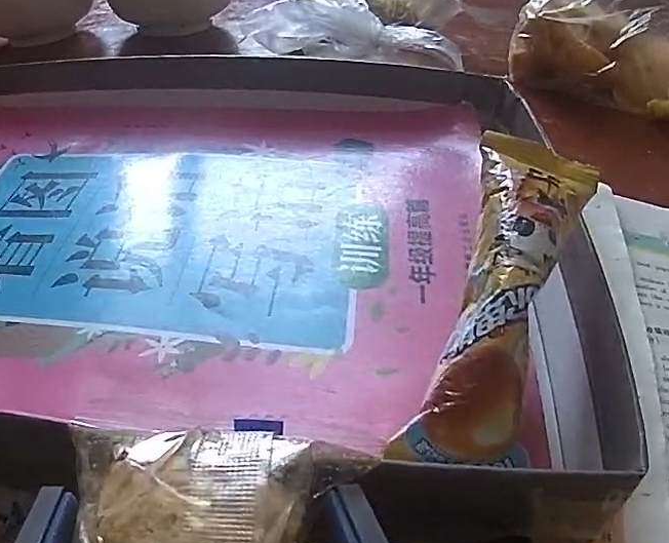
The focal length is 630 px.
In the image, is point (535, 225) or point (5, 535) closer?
point (5, 535)

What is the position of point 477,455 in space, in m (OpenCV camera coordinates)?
(0.035, 0.042, 0.141)

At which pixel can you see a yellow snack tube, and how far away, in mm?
[504,299], 152 mm

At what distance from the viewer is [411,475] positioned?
4.84 inches

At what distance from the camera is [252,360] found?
18.2cm

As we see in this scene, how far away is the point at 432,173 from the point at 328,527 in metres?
0.191

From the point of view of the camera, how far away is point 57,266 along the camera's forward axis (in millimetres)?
212

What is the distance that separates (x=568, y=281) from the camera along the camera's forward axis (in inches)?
7.84

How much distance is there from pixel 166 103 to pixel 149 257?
129 millimetres

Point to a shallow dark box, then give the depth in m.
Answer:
[601, 360], 0.163 m

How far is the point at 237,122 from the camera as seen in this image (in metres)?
0.302

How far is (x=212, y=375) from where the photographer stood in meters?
0.177

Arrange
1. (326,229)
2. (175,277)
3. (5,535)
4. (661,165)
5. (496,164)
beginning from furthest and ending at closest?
1. (661,165)
2. (326,229)
3. (175,277)
4. (496,164)
5. (5,535)

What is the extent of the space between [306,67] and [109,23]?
29.6 centimetres

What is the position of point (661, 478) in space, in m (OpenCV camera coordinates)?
(0.102, 0.058, 0.166)

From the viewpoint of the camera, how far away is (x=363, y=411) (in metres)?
0.170

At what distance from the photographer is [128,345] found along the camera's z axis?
0.183 meters

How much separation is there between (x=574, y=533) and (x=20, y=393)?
0.157 m

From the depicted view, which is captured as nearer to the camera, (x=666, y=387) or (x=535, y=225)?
(x=535, y=225)
